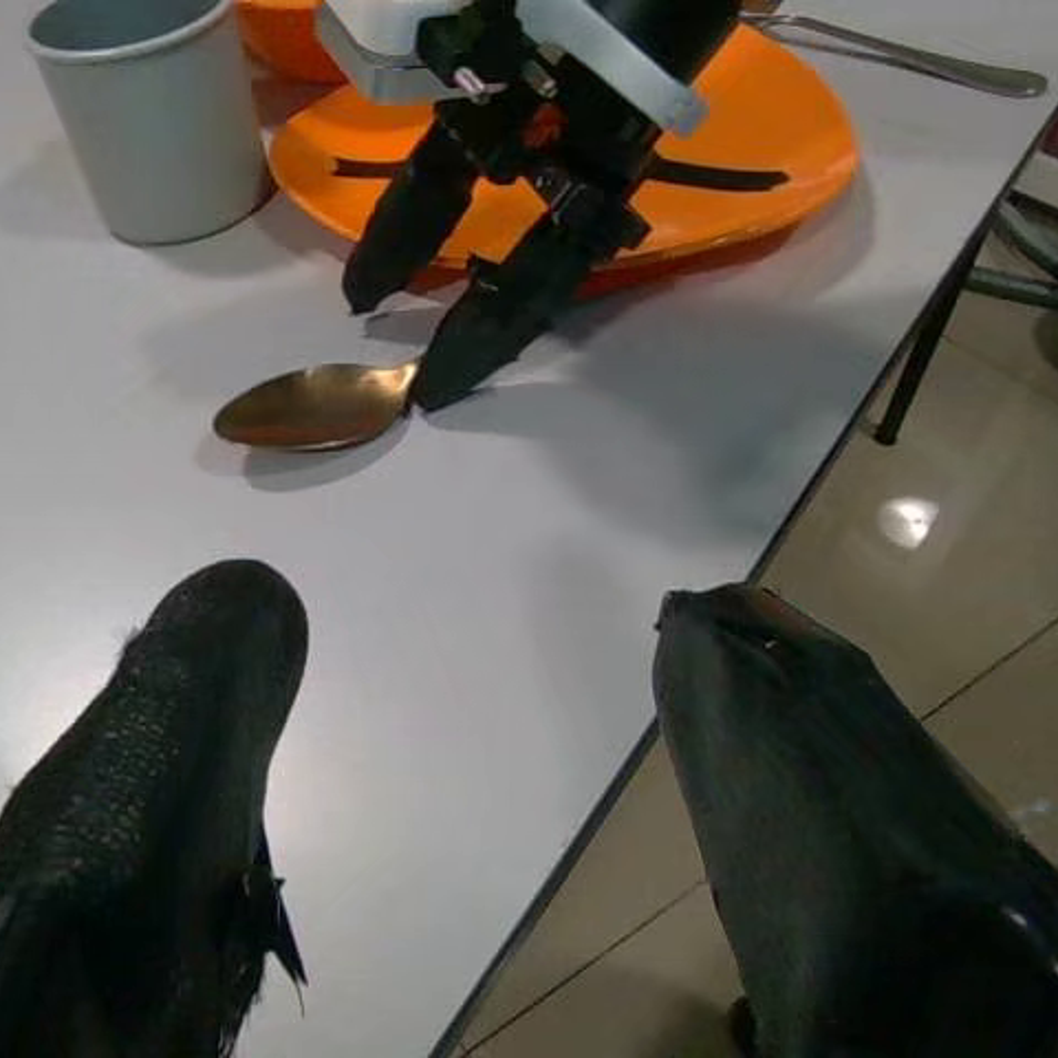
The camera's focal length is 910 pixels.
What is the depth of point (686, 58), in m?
0.213
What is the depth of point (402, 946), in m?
0.196
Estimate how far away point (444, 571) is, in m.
0.257
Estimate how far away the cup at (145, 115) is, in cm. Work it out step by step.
Actual size ≈ 7.2 cm
Edge pixels: (66, 133), (249, 93)
Size in the image = √((249 − 66)² + (133 − 93)²) = 187 px
Distance from the camera = focal length × actual size / size in the image = 910 × 7.2 / 187 = 35.0 cm
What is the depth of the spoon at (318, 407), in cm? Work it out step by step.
Actual size ≈ 6.2 cm
Edge pixels: (218, 413), (409, 403)
Size in the image = √((409 − 218)² + (413 − 403)²) = 191 px
Distance from the camera = focal length × actual size / size in the image = 910 × 6.2 / 191 = 29.5 cm
